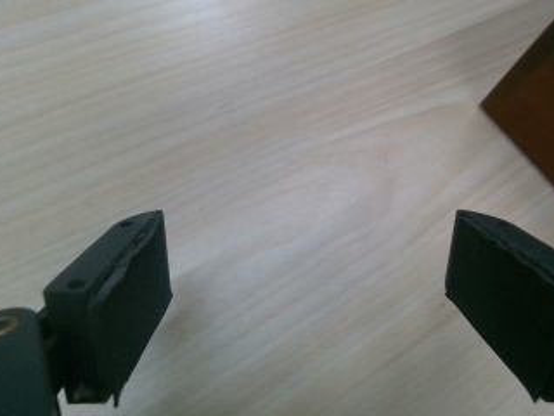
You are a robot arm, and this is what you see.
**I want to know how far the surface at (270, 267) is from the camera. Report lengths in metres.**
0.129 m

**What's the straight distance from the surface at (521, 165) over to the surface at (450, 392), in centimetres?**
9.6 cm

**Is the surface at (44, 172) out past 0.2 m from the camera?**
No

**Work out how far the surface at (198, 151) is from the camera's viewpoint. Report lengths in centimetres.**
14.4 cm

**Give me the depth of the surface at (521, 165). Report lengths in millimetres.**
155 mm

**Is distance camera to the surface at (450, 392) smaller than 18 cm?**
Yes

